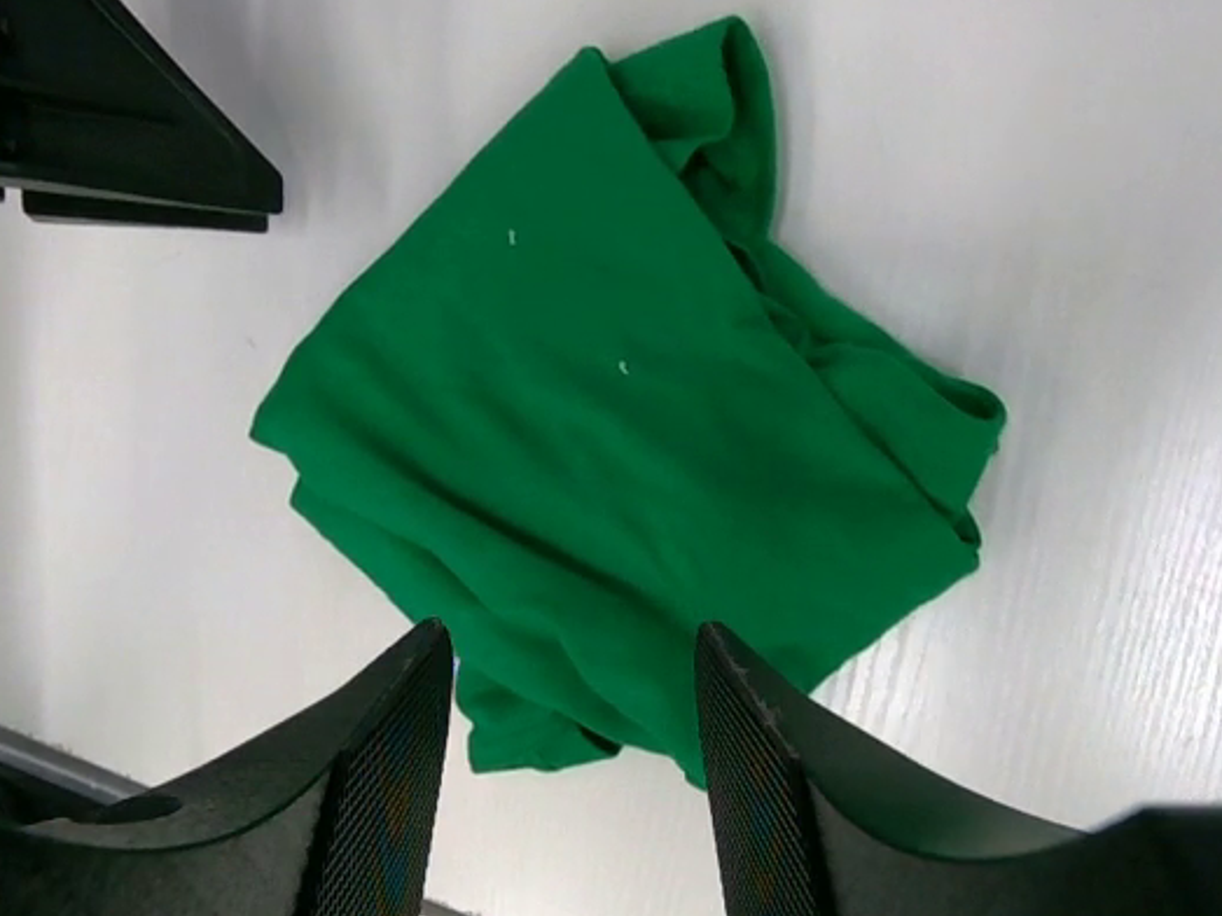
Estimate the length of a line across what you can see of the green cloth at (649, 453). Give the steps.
Real size ~ 19.3 cm
Edges: (458, 175), (808, 685)
Apparent size = sqrt((808 - 458)**2 + (685 - 175)**2) = 619 px
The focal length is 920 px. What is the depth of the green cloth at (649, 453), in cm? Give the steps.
Distance from the camera = focal length * real size / apparent size = 920 * 19.3 / 619 = 28.7 cm
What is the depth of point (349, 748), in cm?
9.2
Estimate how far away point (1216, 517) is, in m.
0.25
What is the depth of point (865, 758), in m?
0.09
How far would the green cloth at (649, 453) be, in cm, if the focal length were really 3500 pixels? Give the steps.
Distance from the camera = focal length * real size / apparent size = 3500 * 19.3 / 619 = 109.1 cm
